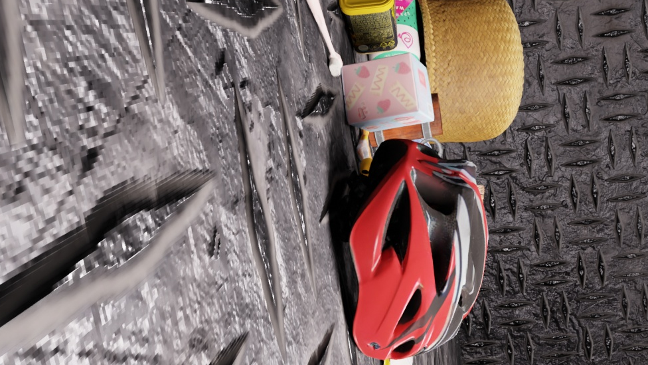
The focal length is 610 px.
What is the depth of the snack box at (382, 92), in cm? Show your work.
Edge pixels: (343, 99), (429, 85)
Actual size ~ 11.3 cm
Size in the image = sqrt((429 - 343)**2 + (99 - 85)**2) = 87 px
Depth = focal length * actual size / size in the image = 610 * 11.3 / 87 = 79.2 cm
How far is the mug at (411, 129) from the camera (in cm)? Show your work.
Edge pixels: (369, 134), (441, 116)
Actual size ~ 11.6 cm
Size in the image = sqrt((441 - 369)**2 + (134 - 116)**2) = 74 px
Depth = focal length * actual size / size in the image = 610 * 11.6 / 74 = 95.6 cm
